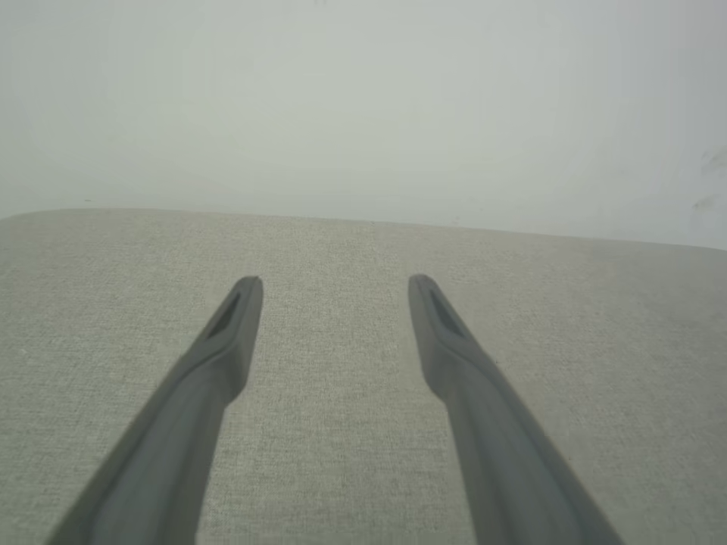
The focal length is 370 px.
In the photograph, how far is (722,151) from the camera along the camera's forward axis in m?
0.656

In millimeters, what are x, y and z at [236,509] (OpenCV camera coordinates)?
(-62, 116, 180)

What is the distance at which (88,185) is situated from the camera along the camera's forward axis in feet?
1.926

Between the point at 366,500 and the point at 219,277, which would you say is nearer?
the point at 366,500

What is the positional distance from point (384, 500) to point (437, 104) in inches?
21.48

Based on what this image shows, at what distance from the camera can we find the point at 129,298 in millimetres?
293

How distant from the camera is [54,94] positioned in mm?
510

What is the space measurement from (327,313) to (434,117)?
0.418 metres

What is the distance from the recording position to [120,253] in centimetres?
35.1

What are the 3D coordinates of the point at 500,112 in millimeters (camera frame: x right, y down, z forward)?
(217, -256, 588)

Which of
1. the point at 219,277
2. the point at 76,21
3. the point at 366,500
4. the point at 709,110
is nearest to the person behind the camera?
the point at 366,500

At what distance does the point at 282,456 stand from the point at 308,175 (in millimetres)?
487

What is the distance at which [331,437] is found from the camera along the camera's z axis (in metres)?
0.217

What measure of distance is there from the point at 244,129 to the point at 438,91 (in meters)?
0.304

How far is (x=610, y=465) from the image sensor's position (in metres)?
0.225

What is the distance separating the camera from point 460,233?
1.572ft

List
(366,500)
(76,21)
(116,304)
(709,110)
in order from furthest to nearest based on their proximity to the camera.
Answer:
(709,110) > (76,21) > (116,304) > (366,500)

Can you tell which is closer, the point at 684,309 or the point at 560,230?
the point at 684,309

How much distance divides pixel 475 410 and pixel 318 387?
0.189 meters

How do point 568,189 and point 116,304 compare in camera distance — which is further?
point 568,189

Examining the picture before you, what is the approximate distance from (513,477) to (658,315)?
395mm

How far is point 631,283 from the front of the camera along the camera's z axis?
0.404 metres

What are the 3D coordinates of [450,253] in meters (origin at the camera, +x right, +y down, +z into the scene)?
(0.097, -0.023, 0.423)
